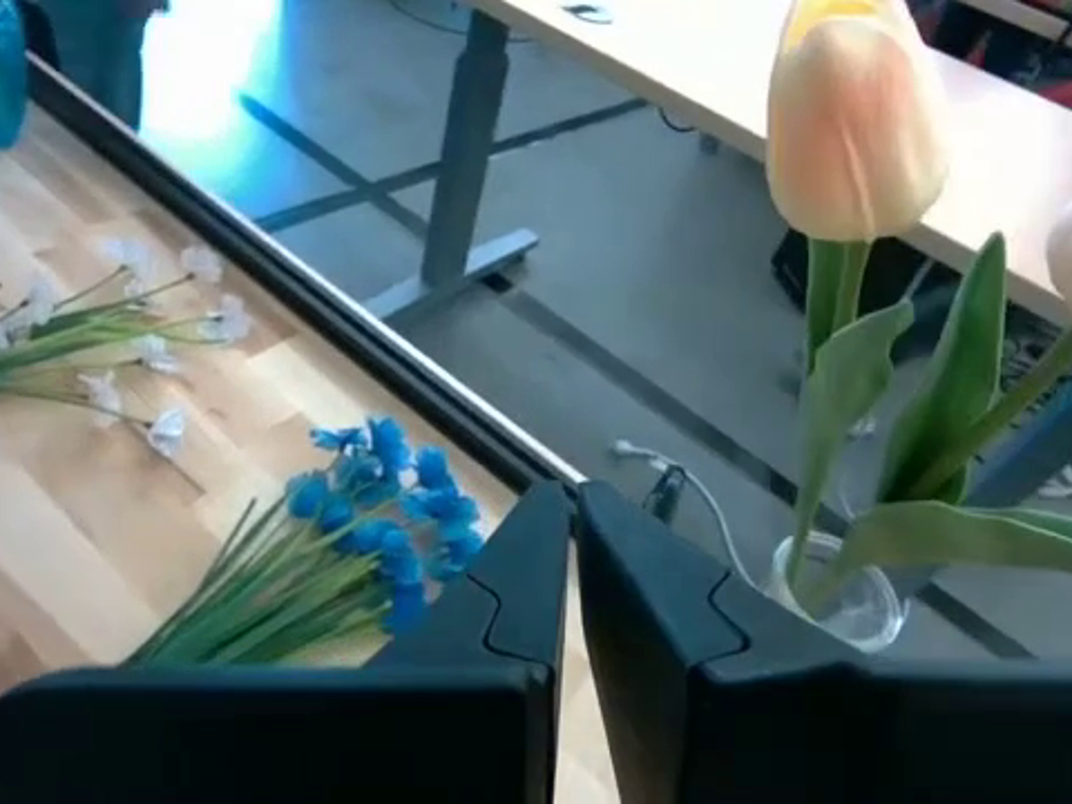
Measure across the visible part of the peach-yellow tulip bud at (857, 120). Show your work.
Real size ~ 2.8 cm
Edges: (769, 120), (941, 120)
Size in pixels = 941 - 769 = 172 px
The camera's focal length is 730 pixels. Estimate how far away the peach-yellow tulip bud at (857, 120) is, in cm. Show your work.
Depth = focal length * real size / size in pixels = 730 * 2.8 / 172 = 11.9 cm
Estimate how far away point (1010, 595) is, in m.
1.574
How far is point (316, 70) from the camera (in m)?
2.611
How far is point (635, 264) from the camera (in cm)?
216.6
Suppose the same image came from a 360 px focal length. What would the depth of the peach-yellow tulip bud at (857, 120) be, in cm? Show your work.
Depth = focal length * real size / size in pixels = 360 * 2.8 / 172 = 5.9 cm
